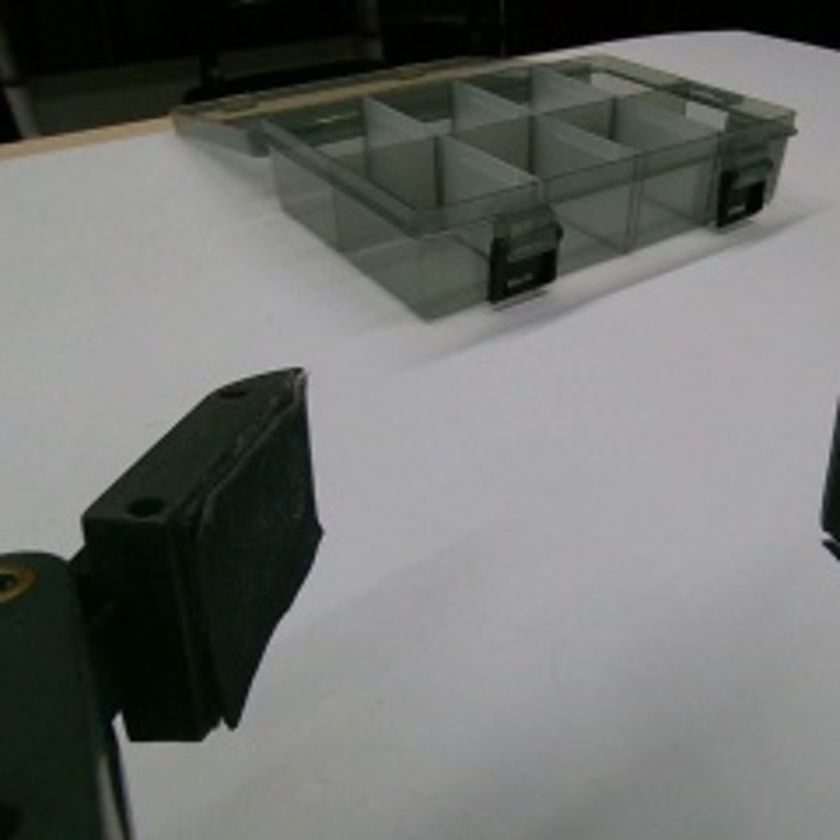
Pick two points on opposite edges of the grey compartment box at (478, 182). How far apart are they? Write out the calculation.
True size ≈ 21.6 cm
Edges: (291, 215), (791, 129)
Apparent size = √((791 - 291)² + (215 - 129)²) = 507 px
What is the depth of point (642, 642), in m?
0.164
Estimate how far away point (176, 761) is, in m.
0.140
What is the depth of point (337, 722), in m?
0.147
